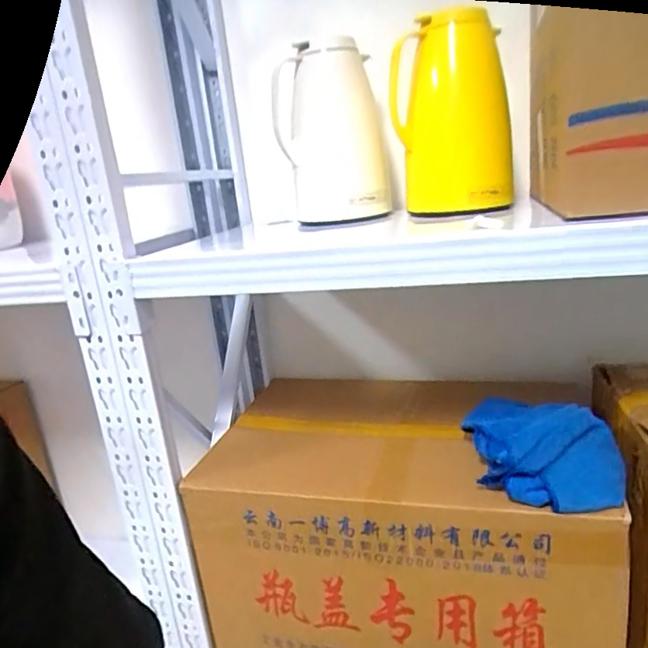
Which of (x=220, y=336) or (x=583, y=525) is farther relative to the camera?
(x=220, y=336)

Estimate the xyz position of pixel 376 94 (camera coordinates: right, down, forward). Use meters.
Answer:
(0.086, -0.378, 0.863)

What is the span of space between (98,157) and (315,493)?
504 millimetres

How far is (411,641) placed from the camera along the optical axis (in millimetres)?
712

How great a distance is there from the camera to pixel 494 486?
25.18 inches

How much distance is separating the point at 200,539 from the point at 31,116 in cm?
61.5

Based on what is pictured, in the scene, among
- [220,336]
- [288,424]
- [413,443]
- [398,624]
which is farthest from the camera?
[220,336]

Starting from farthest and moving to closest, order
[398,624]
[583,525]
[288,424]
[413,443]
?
[288,424], [413,443], [398,624], [583,525]

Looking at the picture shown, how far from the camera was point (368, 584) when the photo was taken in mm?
705

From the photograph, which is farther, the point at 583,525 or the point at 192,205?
the point at 192,205

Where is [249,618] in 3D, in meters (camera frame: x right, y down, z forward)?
(-0.113, 0.445, 0.791)

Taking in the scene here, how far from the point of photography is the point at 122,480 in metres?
0.78

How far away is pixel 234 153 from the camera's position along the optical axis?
1019 mm

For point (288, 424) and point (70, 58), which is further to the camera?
point (288, 424)

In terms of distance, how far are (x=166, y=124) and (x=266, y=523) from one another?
73.6 cm

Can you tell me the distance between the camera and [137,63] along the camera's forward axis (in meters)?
0.95

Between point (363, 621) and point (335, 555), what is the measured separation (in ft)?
0.36

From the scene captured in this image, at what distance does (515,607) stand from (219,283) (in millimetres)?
547

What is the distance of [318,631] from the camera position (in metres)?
0.75

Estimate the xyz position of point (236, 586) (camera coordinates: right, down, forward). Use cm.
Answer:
(-12.9, 38.9, 77.7)

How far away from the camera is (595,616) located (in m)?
0.65

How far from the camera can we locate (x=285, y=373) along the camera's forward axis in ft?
3.78

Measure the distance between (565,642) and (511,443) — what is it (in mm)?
277
